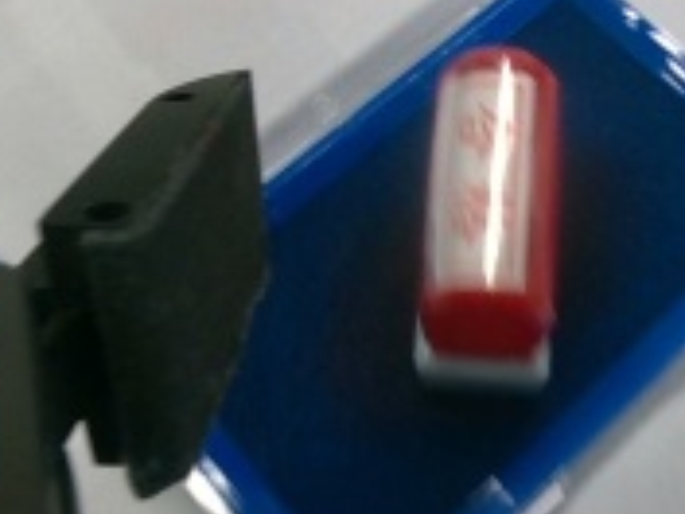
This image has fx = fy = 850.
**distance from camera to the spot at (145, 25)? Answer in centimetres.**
It's 21.2cm away.

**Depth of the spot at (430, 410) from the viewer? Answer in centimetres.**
Roughly 16.0cm.

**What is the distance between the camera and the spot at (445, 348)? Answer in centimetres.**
Estimated at 14.0cm.

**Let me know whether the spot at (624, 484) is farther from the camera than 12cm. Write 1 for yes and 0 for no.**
1

